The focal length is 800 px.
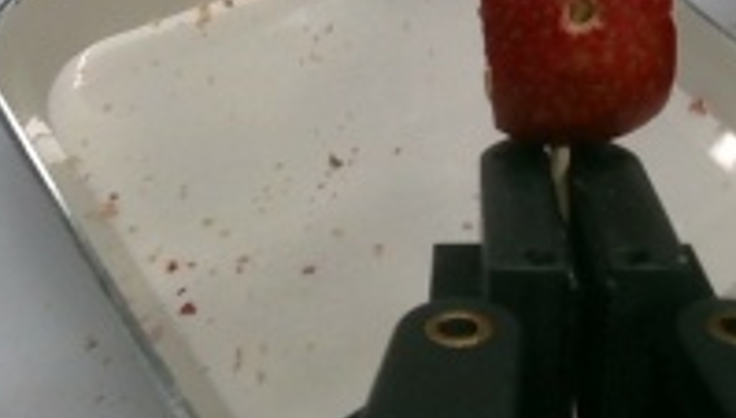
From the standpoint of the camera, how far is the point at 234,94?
0.601ft

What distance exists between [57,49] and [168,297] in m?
0.067

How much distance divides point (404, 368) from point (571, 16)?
0.128 ft

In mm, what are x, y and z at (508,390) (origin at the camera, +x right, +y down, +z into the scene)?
(11, 14, 64)

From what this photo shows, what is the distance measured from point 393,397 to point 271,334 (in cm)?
8.8

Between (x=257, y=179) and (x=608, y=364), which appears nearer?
(x=608, y=364)

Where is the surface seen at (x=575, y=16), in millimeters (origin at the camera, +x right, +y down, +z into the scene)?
(21, -20, 79)

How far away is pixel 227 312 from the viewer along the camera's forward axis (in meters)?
0.152

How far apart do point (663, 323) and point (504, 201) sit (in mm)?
23

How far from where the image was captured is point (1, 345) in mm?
149

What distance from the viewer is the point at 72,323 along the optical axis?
153 mm

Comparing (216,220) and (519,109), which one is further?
(216,220)

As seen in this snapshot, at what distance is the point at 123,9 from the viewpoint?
0.190 meters

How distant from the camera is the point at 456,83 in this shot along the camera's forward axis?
0.191 metres

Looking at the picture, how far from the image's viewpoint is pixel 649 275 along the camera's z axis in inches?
2.87

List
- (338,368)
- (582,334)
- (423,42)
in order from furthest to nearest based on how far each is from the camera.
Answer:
(423,42)
(338,368)
(582,334)

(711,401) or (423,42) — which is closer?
(711,401)

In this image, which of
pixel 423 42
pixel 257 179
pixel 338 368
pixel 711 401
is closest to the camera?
pixel 711 401

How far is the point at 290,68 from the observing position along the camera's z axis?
0.623 feet

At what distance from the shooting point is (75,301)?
15.5 cm

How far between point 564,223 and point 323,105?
4.05 inches

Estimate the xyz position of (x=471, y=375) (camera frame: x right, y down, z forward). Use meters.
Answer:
(0.009, 0.014, 0.066)

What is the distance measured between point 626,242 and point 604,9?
24 mm
